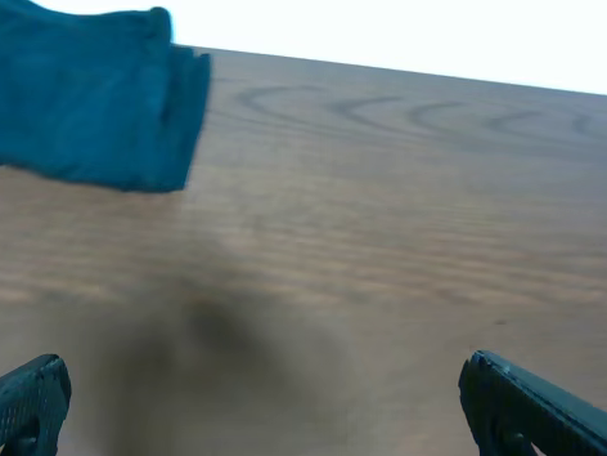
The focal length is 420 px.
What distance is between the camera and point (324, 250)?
36.1cm

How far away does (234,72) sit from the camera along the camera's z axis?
493 mm

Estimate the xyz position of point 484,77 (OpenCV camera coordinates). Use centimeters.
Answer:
(25.3, -21.2, 61.1)

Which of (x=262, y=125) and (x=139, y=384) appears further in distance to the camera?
(x=262, y=125)

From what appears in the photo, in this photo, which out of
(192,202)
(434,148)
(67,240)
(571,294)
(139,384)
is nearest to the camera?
(139,384)

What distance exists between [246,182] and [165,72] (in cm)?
13.6

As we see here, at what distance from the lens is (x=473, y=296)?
368mm

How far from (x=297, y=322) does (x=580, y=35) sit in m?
0.550

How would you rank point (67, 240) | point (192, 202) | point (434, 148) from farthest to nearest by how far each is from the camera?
point (434, 148), point (192, 202), point (67, 240)

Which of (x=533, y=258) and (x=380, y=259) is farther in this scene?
(x=533, y=258)

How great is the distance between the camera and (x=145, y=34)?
1.411 ft

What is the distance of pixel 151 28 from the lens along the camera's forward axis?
1.425 feet

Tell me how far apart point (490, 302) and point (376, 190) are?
144mm

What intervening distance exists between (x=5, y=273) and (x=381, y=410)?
0.917 feet

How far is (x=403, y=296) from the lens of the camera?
0.351m

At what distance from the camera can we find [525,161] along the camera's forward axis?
51.6 cm

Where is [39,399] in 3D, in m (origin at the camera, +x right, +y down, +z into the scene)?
(-0.053, 0.035, 0.079)

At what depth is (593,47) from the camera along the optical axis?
590mm

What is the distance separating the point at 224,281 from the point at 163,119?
0.527ft

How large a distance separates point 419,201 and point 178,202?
23.6 centimetres

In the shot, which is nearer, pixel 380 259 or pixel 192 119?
pixel 380 259

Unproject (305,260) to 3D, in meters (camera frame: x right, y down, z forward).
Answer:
(0.001, 0.027, 0.350)

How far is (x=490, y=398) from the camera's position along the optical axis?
0.089 metres
